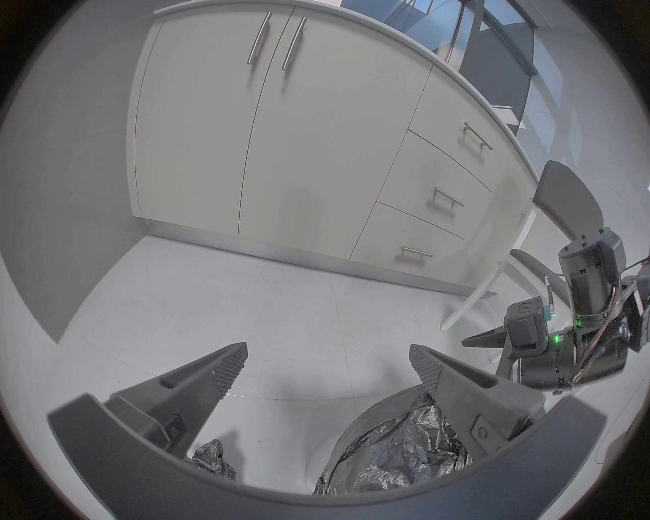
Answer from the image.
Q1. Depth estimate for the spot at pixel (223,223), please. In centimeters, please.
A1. ~48.3 cm.

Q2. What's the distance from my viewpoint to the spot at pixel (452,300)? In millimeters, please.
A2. ~856 mm.

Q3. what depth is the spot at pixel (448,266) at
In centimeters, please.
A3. ~68.6 cm.

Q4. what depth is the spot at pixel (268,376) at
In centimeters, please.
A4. ~33.2 cm.

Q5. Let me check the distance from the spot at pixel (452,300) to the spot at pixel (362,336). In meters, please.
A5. ~0.708 m.

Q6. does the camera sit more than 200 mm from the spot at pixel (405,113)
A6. Yes.

